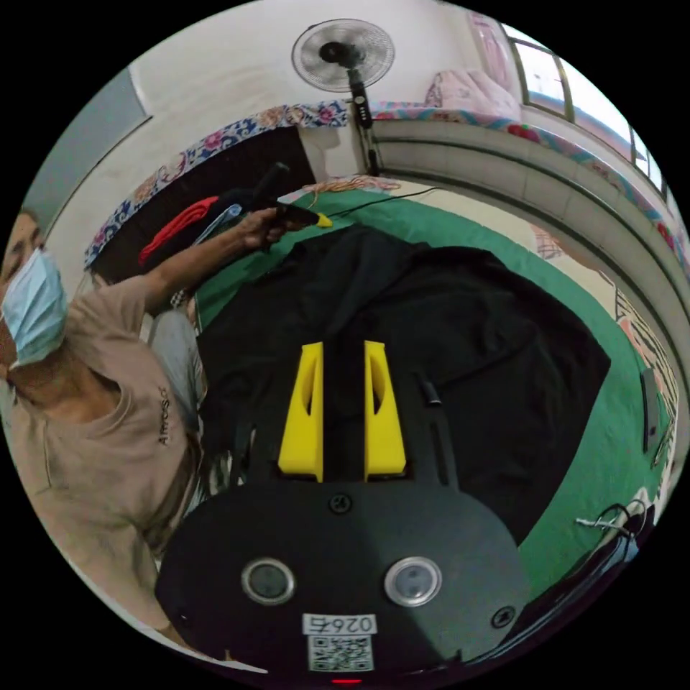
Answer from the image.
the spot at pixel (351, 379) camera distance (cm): 34
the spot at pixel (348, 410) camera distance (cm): 31
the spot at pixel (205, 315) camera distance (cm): 57
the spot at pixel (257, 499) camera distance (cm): 4
